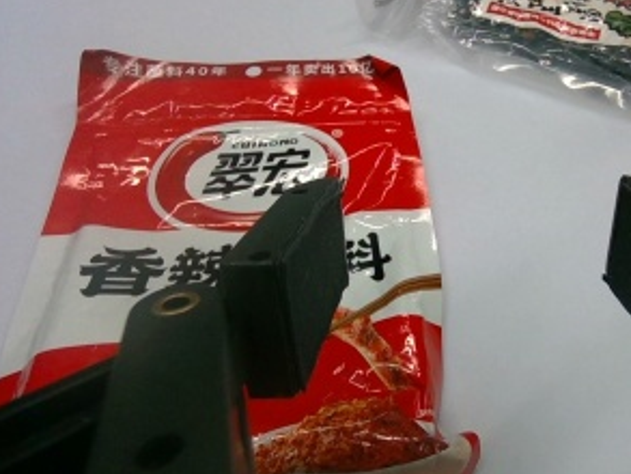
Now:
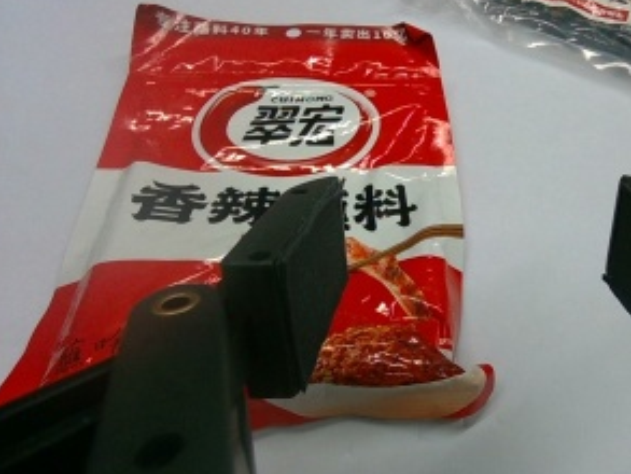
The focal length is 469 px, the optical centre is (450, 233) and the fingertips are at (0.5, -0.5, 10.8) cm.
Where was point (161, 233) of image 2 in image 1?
[113, 310]
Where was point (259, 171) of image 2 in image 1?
[221, 227]
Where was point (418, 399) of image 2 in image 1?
out of view
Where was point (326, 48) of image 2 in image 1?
[289, 86]
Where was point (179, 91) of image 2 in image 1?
[132, 142]
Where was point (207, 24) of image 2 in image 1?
[161, 67]
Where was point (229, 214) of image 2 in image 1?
[189, 280]
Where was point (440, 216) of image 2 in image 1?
[416, 267]
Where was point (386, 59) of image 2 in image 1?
[353, 94]
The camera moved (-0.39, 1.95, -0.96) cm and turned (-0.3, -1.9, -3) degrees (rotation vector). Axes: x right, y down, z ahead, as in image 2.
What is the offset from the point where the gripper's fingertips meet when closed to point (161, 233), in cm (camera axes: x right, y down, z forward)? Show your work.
In image 1: (113, 310)
Lens distortion: small
Corrected for the turn = (113, 310) rotated by (0.3, 1.9, 3) degrees = (133, 289)
Parallax in y = 289 - 233 = 56 px
Pixels from centre = 289 - 233 = 56 px
Depth = (focal length · move down - pixels from centre · move ahead) / parallax = (469 · 1.95 - 56 · (-0.96)) / 56 = (914.55 - (-53.76)) / 56 = 968.31 / 56 = 17.3 cm
Right of the camera = (x - centre x) · depth / focal length = (161 - 450) · 17.3 / 469 = -10.7 cm
Down from the camera = (y - centre y) · depth / focal length = (233 - 233) · 17.3 / 469 = 0.0 cm
From the fingertips = (right, down, depth) - fingertips = (-10.7, 0.0, 17.3) - (0.5, -0.5, 10.8) = (-11.2, 0.5, 6.5) cm
Between the fingers? no
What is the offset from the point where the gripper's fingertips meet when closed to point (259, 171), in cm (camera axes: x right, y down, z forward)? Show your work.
In image 1: (221, 227)
Lens distortion: small
Corrected for the turn = (221, 227) rotated by (0.3, 1.9, 3) degrees = (241, 213)
Parallax in y = 213 - 171 = 42 px
Pixels from centre = 213 - 233 = -20 px
Depth = (focal length · move down - pixels from centre · move ahead) / parallax = (469 · 1.95 - (-20) · (-0.96)) / 42 = (914.55 - 19.2) / 42 = 895.35 / 42 = 21.3 cm
Right of the camera = (x - centre x) · depth / focal length = (259 - 450) · 21.3 / 469 = -8.7 cm
Down from the camera = (y - centre y) · depth / focal length = (171 - 233) · 21.3 / 469 = -2.8 cm
From the fingertips = (right, down, depth) - fingertips = (-8.7, -2.8, 21.3) - (0.5, -0.5, 10.8) = (-9.2, -2.3, 10.5) cm
Between the fingers? no
